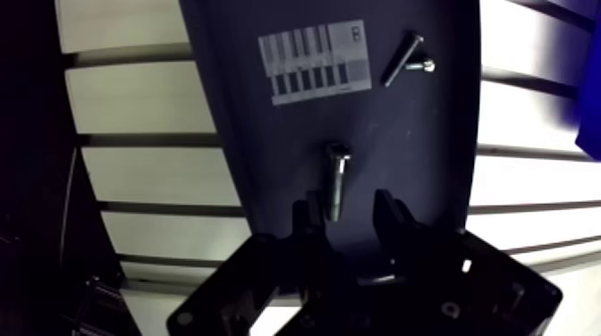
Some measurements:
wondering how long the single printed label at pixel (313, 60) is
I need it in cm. About 5.1 cm
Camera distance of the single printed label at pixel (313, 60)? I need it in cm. About 15.8 cm
